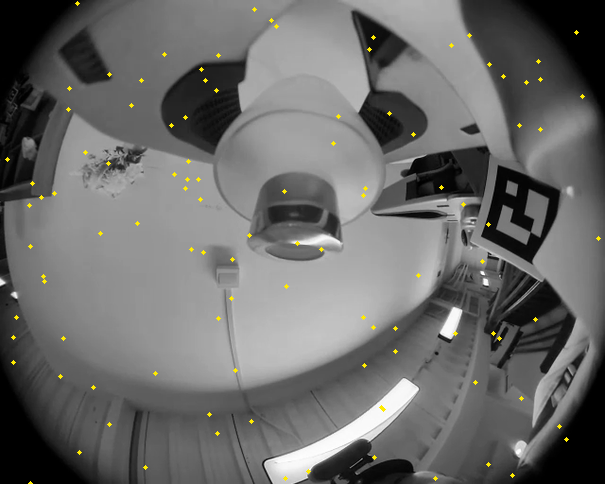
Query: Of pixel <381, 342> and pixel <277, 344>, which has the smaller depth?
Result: Pixel <277, 344>
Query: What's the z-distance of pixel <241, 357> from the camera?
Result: 607 mm
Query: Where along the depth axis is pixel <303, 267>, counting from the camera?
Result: 700 mm
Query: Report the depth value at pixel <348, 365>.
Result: 1036 mm
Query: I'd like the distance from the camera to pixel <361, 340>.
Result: 1042 mm
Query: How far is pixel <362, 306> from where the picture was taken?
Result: 955 mm
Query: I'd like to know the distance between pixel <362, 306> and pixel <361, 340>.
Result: 402 mm
